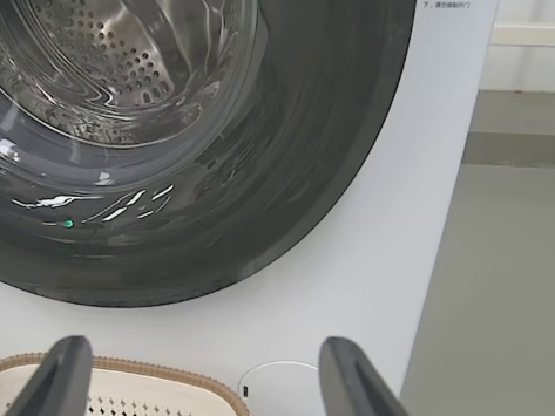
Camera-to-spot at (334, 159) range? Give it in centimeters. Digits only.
39.3
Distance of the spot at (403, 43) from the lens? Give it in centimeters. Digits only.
35.4
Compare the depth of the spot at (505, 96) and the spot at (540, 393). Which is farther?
spot at (505, 96)
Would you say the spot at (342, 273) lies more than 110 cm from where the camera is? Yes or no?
No
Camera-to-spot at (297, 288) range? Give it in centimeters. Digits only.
50.2
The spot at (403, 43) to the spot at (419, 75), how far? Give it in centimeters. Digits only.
5.6
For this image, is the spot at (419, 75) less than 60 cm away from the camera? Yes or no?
Yes
